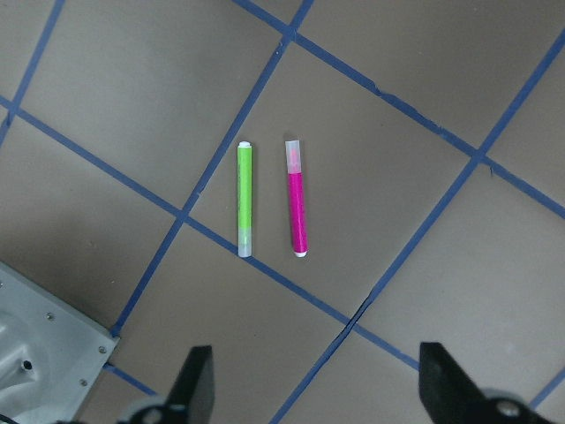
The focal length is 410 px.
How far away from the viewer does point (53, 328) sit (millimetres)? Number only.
533
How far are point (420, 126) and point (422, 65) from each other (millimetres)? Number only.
62
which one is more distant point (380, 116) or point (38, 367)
point (38, 367)
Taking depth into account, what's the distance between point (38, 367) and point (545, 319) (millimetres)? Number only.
626
